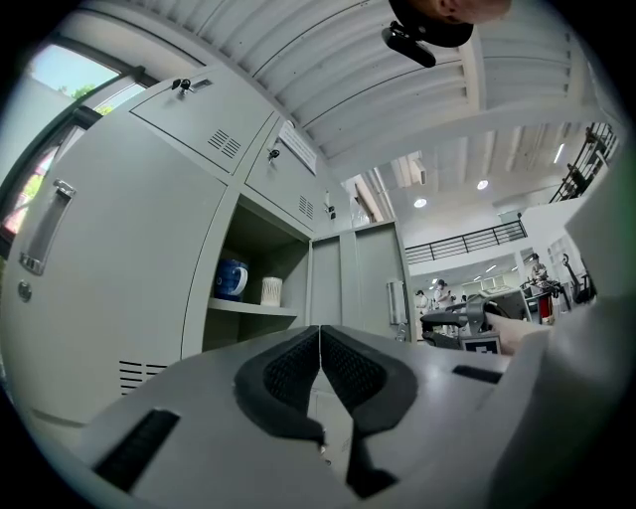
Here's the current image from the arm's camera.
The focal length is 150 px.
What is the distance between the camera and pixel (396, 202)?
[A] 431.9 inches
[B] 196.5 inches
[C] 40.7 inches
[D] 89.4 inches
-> B
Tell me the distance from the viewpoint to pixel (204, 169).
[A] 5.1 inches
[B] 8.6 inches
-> B
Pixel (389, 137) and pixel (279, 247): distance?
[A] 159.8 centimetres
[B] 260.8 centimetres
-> A
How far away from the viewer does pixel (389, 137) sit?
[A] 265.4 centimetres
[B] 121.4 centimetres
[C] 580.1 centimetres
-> B
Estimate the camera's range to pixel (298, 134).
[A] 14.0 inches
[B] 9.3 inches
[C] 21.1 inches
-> C
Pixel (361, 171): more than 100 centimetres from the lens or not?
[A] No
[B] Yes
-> B
